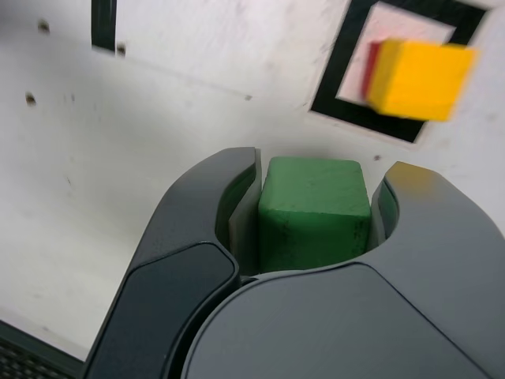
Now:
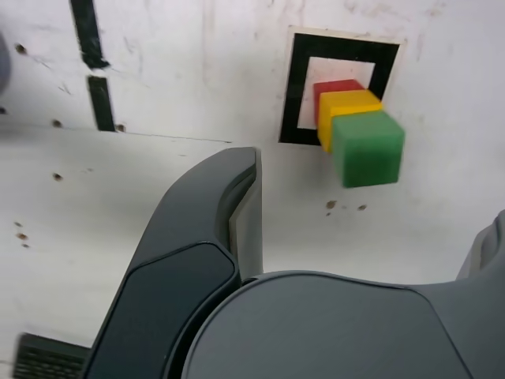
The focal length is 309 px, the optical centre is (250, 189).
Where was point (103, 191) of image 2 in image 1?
[83, 130]
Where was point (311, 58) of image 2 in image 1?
[376, 4]
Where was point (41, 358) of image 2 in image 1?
out of view
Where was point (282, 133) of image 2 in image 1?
[315, 102]
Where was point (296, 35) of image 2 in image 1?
out of view
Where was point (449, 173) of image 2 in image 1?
out of view
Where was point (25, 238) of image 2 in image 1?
out of view
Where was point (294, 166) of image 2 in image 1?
[322, 148]
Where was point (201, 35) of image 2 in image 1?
out of view
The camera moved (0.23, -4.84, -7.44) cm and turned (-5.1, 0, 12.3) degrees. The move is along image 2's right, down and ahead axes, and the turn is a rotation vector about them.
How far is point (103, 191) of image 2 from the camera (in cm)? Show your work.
In image 1: (83, 130)
Lens distortion: small
With the camera's turn undone = (83, 130) rotated by (5.1, 0, -12.3) degrees = (68, 139)
Disparity in y = 139 - 191 = -52 px
Pixels from centre = 139 - 189 = -50 px
Depth = (focal length * move down - pixels from centre * move ahead) / disparity = (309 * (-4.84) - (-50) * (-7.44)) / (-52) = (-1495.56 - 372) / (-52) = -1867.56 / (-52) = 35.9 cm
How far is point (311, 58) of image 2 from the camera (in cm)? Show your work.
In image 1: (376, 4)
Lens distortion: small
With the camera's turn undone = (376, 4) rotated by (5.1, 0, -12.3) degrees = (336, -60)
Disparity in y = -60 - 58 = -118 px
Pixels from centre = -60 - 189 = -249 px
Depth = (focal length * move down - pixels from centre * move ahead) / disparity = (309 * (-4.84) - (-249) * (-7.44)) / (-118) = (-1495.56 - 1852.56) / (-118) = -3348.12 / (-118) = 28.4 cm
